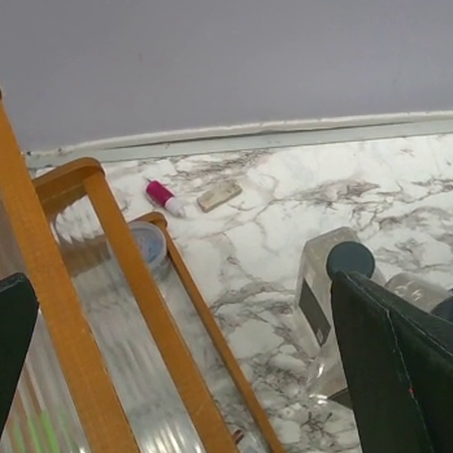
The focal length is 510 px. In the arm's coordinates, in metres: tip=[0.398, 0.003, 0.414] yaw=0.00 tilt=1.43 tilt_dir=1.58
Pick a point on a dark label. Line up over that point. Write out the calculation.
Dark label: at (308, 303)
Spot straight below the gripper: (221, 428)
Gap right in the image ≈ 0.080 m
Gap up in the image ≈ 0.117 m
Image right, in the arm's axes = (cos(yaw), sin(yaw)) = (cos(0.00), sin(0.00)) = (1.000, 0.000)
Image up, in the arm's axes = (-sin(yaw), cos(yaw)) = (0.000, 1.000)
Move = gap right × image right + gap up × image up = 0.080 × (1.000, 0.000) + 0.117 × (0.000, 1.000) = (0.080, 0.117) m
Target = tip + move = (0.398, 0.003) + (0.080, 0.117) = (0.478, 0.120) m
Distance to move = √(0.080² + 0.117²) = 0.142 m
Lined up already (within 0.02 m)? 0.142 ≥ 0.02, so no
